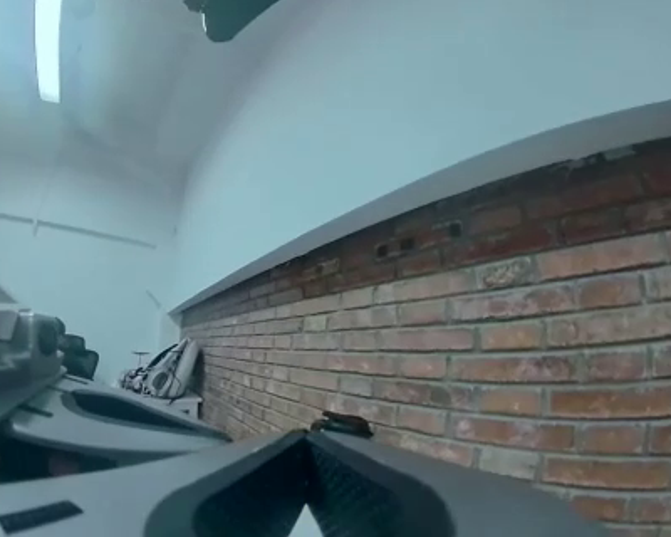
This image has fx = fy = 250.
Which is further off, pixel x=237, y=173 or pixel x=193, y=151? Reply in plain English. From the camera's viewpoint, the farther of pixel x=237, y=173 and pixel x=193, y=151 is pixel x=193, y=151.
Pixel x=415, y=289 farther than pixel x=483, y=104 by? Reply in plain English. The front-to-back separation from pixel x=483, y=104 back to pixel x=415, y=289 is 17.5 cm.
what's the real distance pixel x=193, y=151 to pixel x=275, y=93
Reply in plain English. The estimated distance from pixel x=275, y=93 to pixel x=193, y=151 is 170.0 cm.
Between pixel x=104, y=363 and pixel x=275, y=93, which is further from where the shot was taken? Reply in plain English. Between pixel x=275, y=93 and pixel x=104, y=363, the object deeper in the scene is pixel x=104, y=363.
What depth does the camera see pixel x=467, y=237 at? Reply in plain English. Pixel x=467, y=237 appears at a camera distance of 51.2 cm.
Roughly how far is pixel x=237, y=173 from pixel x=483, y=104 in the actual scene? Reply in plain English. The distance from pixel x=237, y=173 to pixel x=483, y=104 is 113.5 cm.
